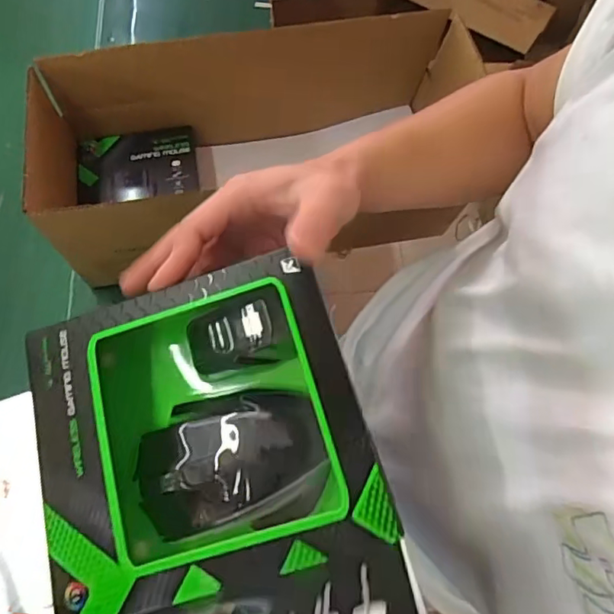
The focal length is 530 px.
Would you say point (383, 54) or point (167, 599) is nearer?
point (167, 599)

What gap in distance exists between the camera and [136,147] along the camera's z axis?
26.23 inches

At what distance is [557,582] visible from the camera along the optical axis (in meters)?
0.30

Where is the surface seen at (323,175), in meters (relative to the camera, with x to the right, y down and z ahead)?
(0.009, -0.084, 0.322)

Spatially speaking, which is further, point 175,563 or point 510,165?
point 510,165

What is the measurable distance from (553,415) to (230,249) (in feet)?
0.69

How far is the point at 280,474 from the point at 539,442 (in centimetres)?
13.7

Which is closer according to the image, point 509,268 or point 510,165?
point 509,268

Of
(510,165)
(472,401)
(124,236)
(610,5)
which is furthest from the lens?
(124,236)

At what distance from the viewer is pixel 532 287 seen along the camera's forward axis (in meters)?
0.30

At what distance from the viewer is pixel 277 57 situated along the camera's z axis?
0.60m

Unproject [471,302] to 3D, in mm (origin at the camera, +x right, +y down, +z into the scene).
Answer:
(101, -8, 356)

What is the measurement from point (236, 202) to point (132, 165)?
40.8 centimetres

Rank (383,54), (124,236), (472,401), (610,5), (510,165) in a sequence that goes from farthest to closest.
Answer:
(383,54), (124,236), (510,165), (472,401), (610,5)

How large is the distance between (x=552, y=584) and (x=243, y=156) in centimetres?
61.8

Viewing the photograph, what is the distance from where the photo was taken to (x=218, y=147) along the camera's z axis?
29.32 inches

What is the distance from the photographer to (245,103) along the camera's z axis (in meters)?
0.67

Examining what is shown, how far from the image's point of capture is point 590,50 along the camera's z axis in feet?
0.94

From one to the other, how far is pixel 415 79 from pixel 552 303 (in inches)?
19.88

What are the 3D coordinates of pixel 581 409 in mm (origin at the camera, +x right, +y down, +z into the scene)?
(124, 42, 277)

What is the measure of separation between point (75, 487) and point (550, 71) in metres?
0.43

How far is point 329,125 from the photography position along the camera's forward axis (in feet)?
2.48

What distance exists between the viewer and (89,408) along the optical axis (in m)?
0.31
